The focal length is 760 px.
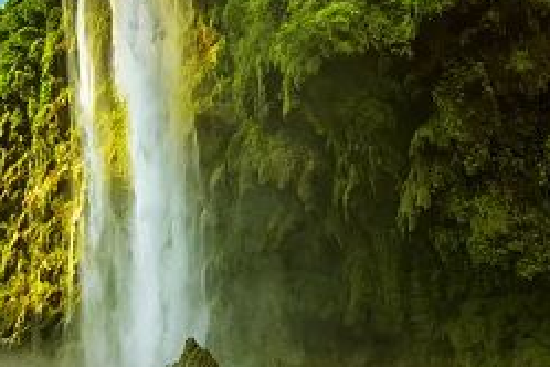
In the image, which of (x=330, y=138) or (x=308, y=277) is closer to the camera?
(x=330, y=138)

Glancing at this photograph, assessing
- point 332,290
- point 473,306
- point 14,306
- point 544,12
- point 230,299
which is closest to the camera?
point 544,12

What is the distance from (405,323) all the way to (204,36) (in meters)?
12.9

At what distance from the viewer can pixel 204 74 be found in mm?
25608

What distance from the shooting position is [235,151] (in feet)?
72.0

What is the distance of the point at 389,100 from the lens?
1601cm

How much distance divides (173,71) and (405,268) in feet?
43.7

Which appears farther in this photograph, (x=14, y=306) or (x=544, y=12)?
(x=14, y=306)

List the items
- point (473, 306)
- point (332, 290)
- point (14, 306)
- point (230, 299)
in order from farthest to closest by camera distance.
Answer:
point (14, 306) → point (230, 299) → point (332, 290) → point (473, 306)

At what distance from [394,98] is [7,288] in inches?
1005

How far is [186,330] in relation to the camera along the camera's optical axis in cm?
2556

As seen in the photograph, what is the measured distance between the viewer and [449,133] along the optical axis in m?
14.9

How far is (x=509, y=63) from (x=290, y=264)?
8978 millimetres

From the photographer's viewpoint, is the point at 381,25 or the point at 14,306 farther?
the point at 14,306

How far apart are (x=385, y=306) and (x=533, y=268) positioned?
4549 mm

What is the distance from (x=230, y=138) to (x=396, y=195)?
24.9 feet

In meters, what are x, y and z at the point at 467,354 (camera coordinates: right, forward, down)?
(3.75, 16.06, 3.33)

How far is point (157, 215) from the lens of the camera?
2764cm

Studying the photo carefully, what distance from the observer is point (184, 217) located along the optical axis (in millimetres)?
26202

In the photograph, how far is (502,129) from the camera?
47.7 feet

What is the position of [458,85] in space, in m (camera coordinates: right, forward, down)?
(3.47, 14.80, -1.91)

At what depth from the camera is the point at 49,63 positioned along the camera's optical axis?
35.7m

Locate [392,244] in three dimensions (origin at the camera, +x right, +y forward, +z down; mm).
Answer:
(2552, 17494, 1295)
